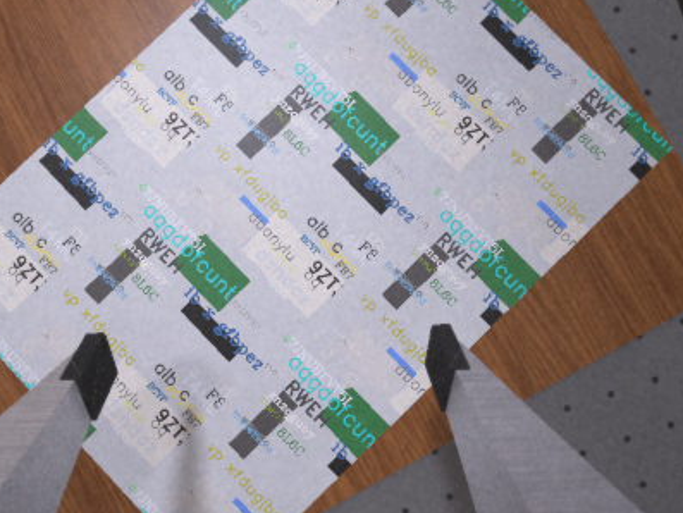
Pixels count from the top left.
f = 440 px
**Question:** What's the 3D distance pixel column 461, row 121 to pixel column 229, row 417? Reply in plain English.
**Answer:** The vector from pixel column 461, row 121 to pixel column 229, row 417 has a length of 17.7 cm.

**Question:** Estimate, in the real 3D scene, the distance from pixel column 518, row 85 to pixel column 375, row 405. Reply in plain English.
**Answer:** Pixel column 518, row 85 and pixel column 375, row 405 are 16.6 cm apart.

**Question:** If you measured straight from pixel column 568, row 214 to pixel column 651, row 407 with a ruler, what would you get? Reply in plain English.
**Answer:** Measured in 3D, the distance from pixel column 568, row 214 to pixel column 651, row 407 is 9.8 cm.

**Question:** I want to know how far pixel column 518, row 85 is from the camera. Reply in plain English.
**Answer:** Relative to the camera, pixel column 518, row 85 sits at a depth of 22.3 cm.

